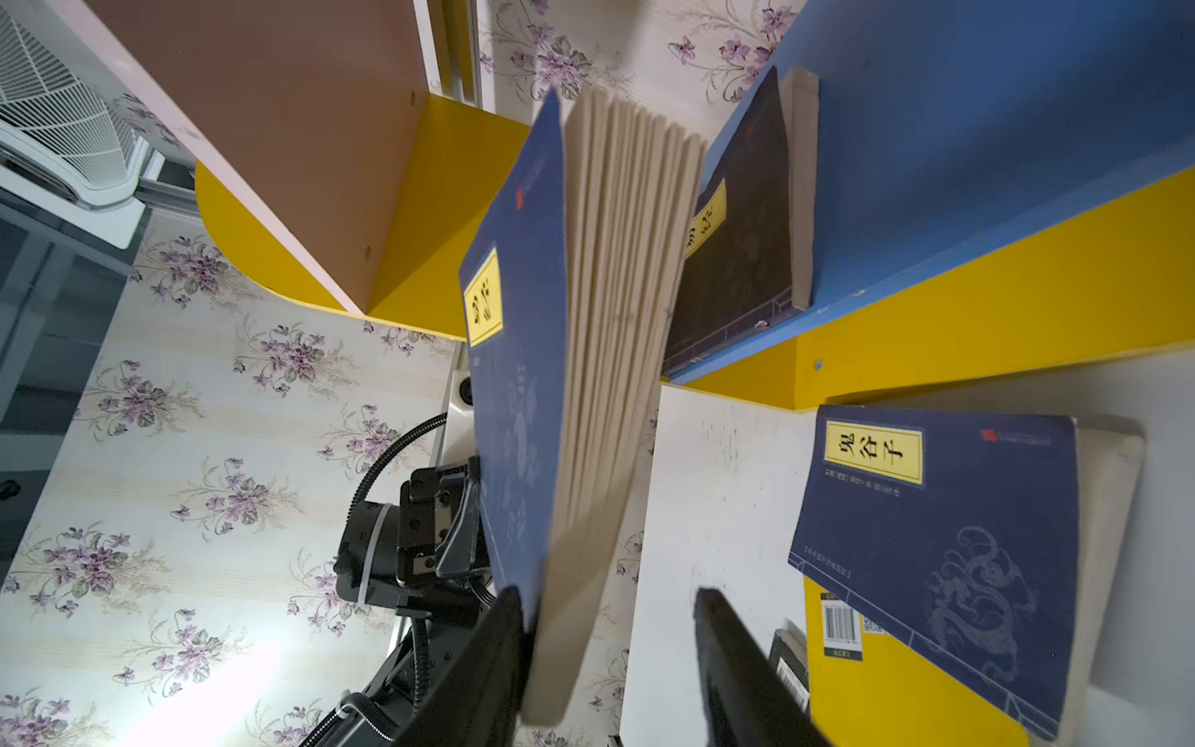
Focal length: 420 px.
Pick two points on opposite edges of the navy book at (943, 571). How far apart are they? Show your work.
True size ~ 18.3 cm
Edge pixels: (790, 562), (1077, 579)
Size in pixels = sqrt((1077 - 790)**2 + (579 - 562)**2) = 288 px
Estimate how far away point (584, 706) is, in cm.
75.7
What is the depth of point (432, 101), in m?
0.373
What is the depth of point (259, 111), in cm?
17.0
